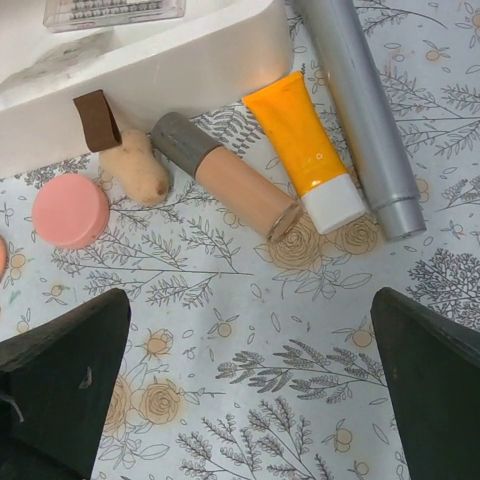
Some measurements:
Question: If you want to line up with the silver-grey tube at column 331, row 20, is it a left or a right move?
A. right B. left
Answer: A

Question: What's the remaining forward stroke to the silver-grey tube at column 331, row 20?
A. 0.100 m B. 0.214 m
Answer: B

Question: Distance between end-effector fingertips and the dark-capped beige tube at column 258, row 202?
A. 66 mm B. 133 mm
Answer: B

